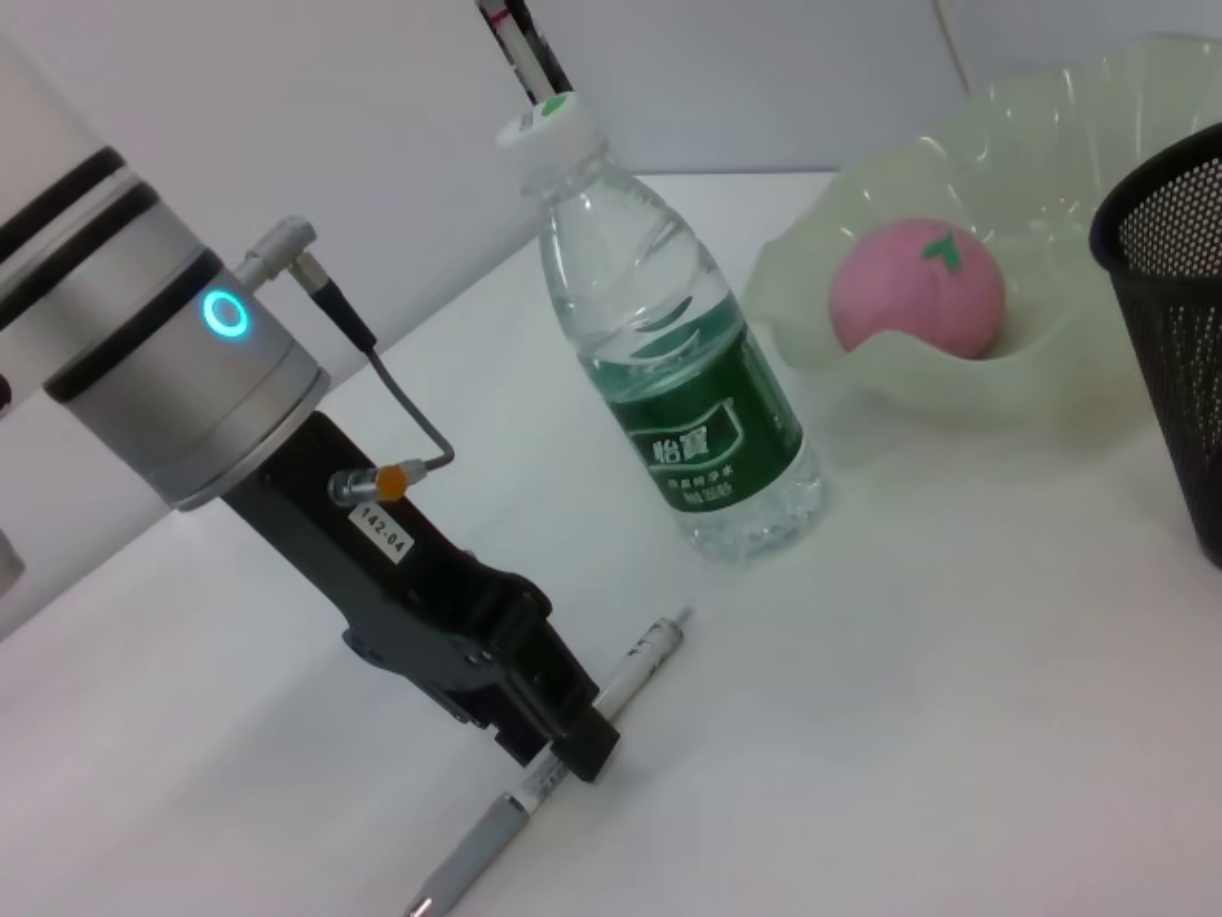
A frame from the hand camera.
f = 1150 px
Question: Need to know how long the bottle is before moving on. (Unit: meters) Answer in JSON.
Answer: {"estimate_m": 0.183}

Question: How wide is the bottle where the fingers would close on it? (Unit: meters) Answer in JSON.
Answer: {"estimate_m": 0.059}

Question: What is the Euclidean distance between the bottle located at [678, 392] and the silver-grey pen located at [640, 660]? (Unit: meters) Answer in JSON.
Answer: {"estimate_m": 0.099}

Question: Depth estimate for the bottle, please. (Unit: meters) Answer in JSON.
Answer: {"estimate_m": 0.404}

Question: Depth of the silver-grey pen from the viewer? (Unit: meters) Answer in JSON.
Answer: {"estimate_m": 0.420}

